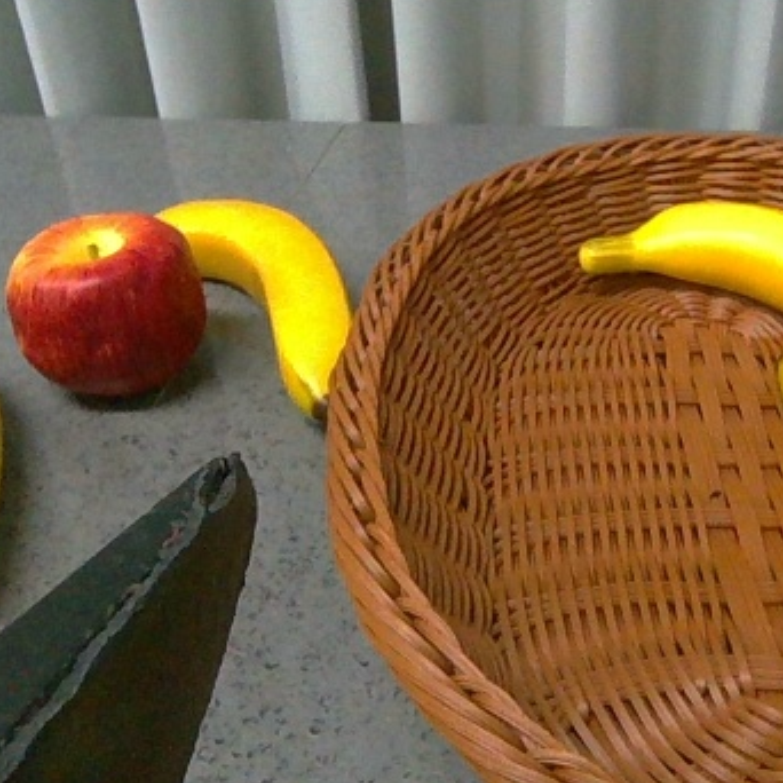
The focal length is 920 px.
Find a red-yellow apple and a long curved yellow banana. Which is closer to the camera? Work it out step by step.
Red-yellow apple: at (104, 287), depth ≈ 33.9 cm
Long curved yellow banana: at (777, 257), depth ≈ 37.9 cm
Comparison: 33.9 < 37.9
Closer to the camera: red-yellow apple
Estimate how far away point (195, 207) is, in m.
0.44
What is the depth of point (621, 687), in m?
0.24
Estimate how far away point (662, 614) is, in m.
0.27
